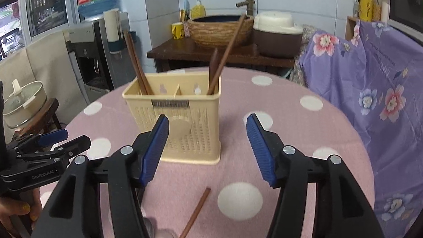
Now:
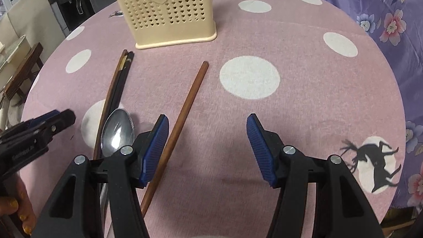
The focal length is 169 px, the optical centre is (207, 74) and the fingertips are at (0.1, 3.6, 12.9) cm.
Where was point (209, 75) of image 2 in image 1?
[210, 198]
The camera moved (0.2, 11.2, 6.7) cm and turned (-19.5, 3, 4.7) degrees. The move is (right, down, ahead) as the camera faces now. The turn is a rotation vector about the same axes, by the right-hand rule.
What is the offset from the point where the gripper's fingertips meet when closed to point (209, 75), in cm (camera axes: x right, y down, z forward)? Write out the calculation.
Match in image 1: (210, 198)
Lens distortion: too large to triangulate
Depth by eye ≈ 20.0 cm
Right of the camera = (x - centre x) · depth / focal length = (209 - 207) · 20.0 / 169 = 0.2 cm
Down from the camera = (y - centre y) · depth / focal length = (75 - 74) · 20.0 / 169 = 0.1 cm
From the fingertips = (right, down, depth) - fingertips = (0.2, 0.1, 20.0) - (0.1, 3.6, 12.9) = (0.1, -3.5, 7.1) cm
Between the fingers? no
